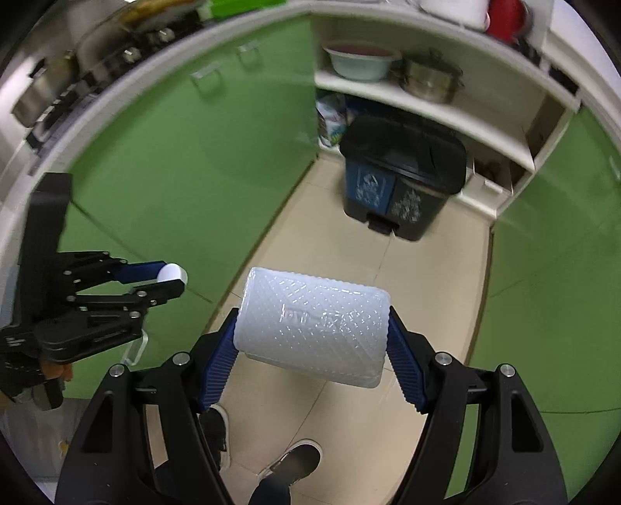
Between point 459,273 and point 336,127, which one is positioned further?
point 336,127

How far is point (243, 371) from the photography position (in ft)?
2.455

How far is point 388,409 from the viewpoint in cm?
65.7

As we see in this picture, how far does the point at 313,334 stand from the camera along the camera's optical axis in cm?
9.7

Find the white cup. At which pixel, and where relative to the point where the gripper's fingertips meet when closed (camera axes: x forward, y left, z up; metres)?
(171, 273), offset (0.071, 0.134, 0.016)

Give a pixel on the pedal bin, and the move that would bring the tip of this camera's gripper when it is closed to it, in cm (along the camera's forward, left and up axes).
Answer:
(400, 175), offset (49.6, -25.6, 25.5)

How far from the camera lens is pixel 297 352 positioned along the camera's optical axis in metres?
0.095

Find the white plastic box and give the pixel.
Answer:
(313,328)

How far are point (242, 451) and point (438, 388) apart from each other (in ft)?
2.997

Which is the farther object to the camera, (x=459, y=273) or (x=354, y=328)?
(x=459, y=273)

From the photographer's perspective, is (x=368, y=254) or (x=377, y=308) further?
(x=368, y=254)

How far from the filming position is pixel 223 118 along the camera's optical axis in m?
0.466

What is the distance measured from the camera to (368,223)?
97.2 centimetres

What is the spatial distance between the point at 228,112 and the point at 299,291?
1.758 feet

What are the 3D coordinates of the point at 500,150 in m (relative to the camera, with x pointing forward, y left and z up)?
(0.599, -0.686, 0.364)

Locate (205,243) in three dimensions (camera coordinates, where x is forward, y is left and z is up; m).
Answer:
(0.613, 0.289, 0.023)

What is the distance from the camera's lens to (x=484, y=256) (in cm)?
86.6

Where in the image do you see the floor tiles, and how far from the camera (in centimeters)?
(427, 253), 89.7 centimeters

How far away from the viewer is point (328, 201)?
1035mm

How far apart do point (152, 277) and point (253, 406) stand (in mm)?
711

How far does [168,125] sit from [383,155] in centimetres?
56.1
